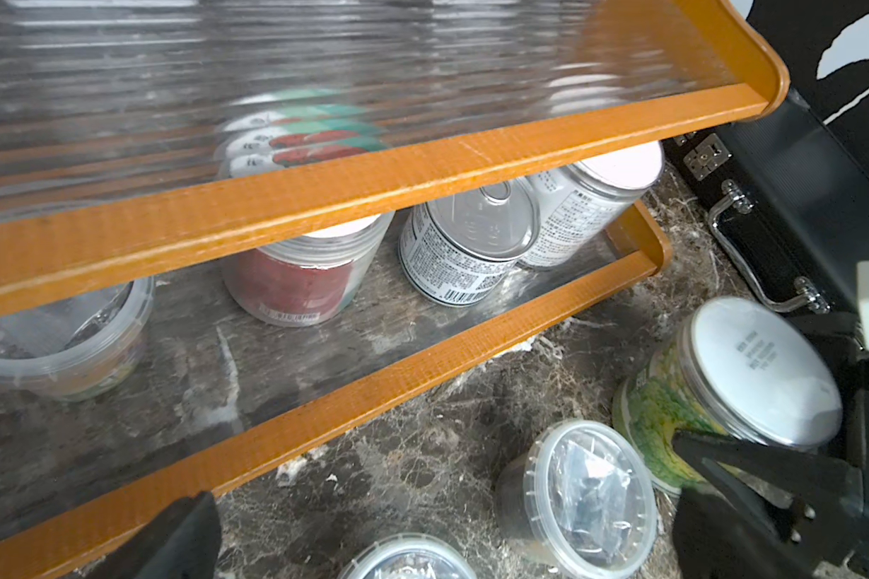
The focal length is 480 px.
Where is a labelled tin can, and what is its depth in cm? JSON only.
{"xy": [467, 236], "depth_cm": 26.9}
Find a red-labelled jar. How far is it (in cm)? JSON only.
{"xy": [292, 281], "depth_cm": 22.7}
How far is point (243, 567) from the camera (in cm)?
22.5
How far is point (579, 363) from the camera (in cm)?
34.8
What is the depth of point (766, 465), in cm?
22.2
